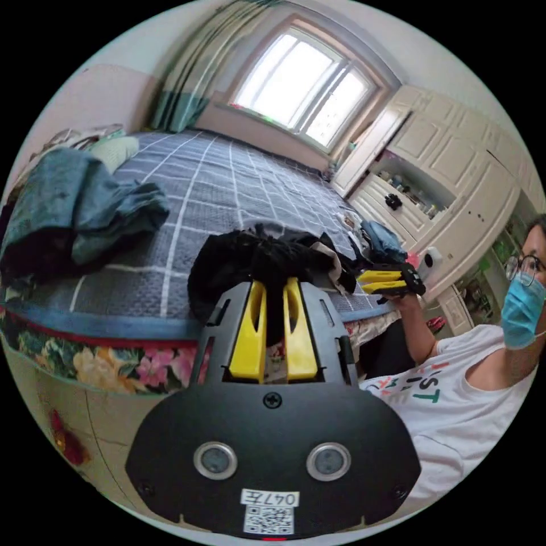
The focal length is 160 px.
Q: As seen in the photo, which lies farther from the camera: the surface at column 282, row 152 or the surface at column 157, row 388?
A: The surface at column 282, row 152 is further.
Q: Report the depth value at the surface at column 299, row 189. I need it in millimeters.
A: Somewhere near 1227 mm.
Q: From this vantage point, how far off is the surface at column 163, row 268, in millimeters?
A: I'd estimate 274 mm.
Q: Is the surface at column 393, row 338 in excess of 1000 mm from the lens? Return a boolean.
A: false
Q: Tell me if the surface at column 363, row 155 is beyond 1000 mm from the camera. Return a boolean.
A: true
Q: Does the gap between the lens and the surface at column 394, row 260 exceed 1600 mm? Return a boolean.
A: false
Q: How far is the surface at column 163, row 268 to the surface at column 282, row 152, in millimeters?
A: The distance is about 2182 mm.
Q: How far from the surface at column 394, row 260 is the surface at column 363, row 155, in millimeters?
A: About 1630 mm.
